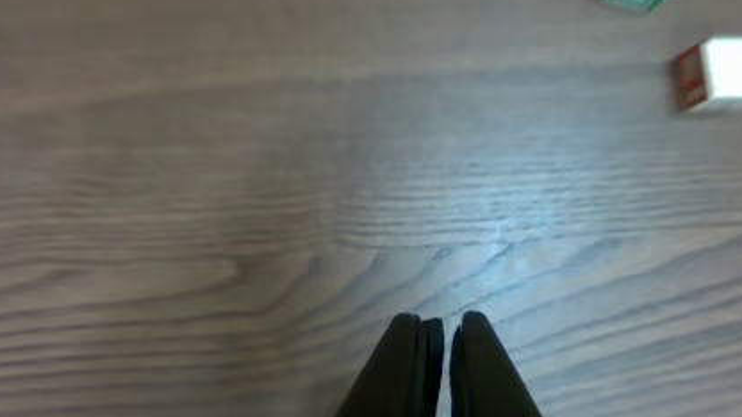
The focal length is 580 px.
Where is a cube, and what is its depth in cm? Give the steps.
Pixel: (726, 68)
Edge pixels: (719, 35), (729, 109)
Size in the image = √((729 - 719)² + (109 - 35)²) = 75 px
True size ≈ 3.7 cm
Distance from the camera = focal length × true size / size in the image = 580 × 3.7 / 75 = 28.6 cm
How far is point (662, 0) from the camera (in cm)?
30.9
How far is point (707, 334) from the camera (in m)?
0.275
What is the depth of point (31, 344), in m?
0.257
